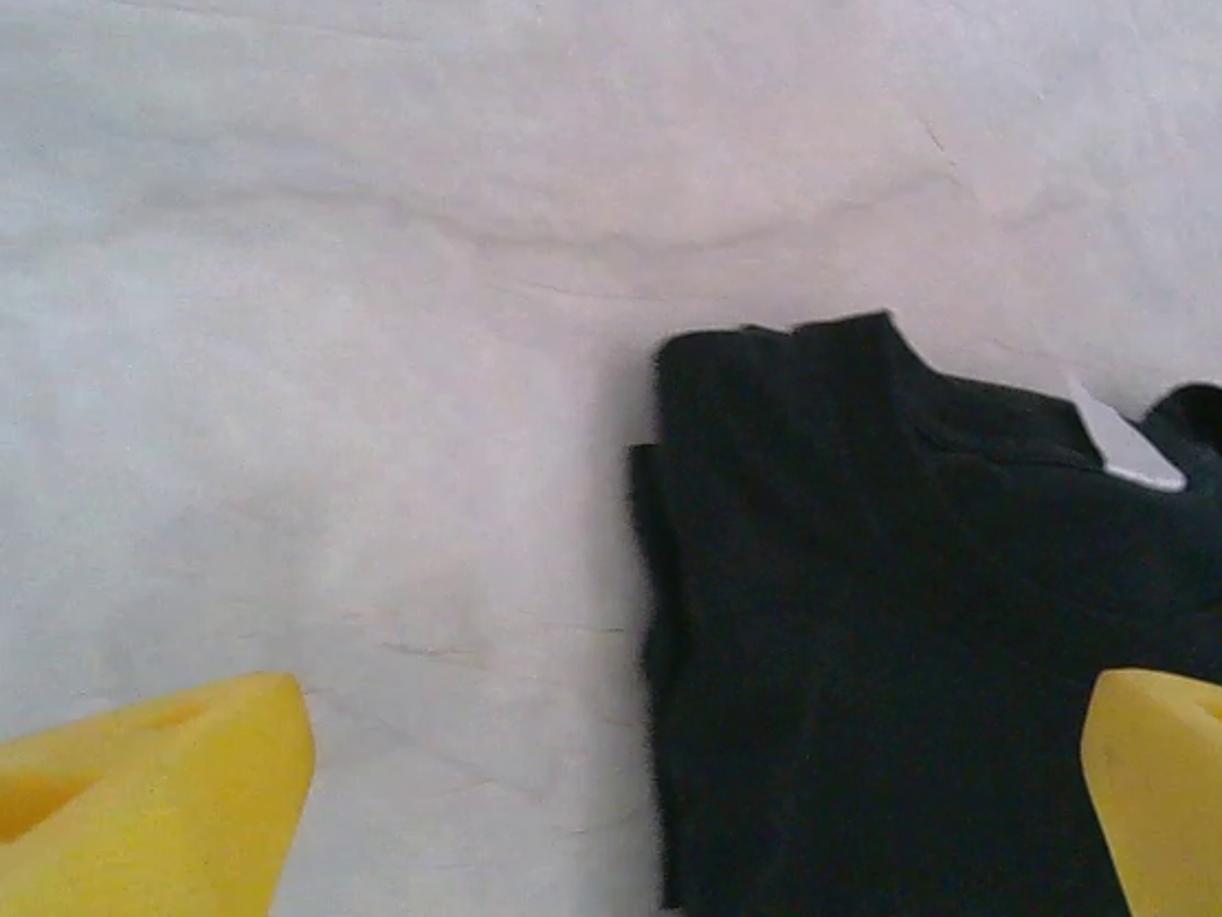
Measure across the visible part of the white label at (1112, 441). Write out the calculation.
Real span: about 4.1 cm
Edges: (1068, 399), (1165, 492)
Apparent span = sqrt((1165 - 1068)^2 + (492 - 399)^2) = 134 px
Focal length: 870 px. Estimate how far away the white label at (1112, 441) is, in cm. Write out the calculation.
Depth = focal length * real span / apparent span = 870 * 4.1 / 134 = 26.6 cm
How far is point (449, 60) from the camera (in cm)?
23.0
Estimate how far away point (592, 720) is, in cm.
22.1
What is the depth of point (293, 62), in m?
0.212
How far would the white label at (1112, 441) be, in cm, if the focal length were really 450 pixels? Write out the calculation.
Depth = focal length * real span / apparent span = 450 * 4.1 / 134 = 13.8 cm
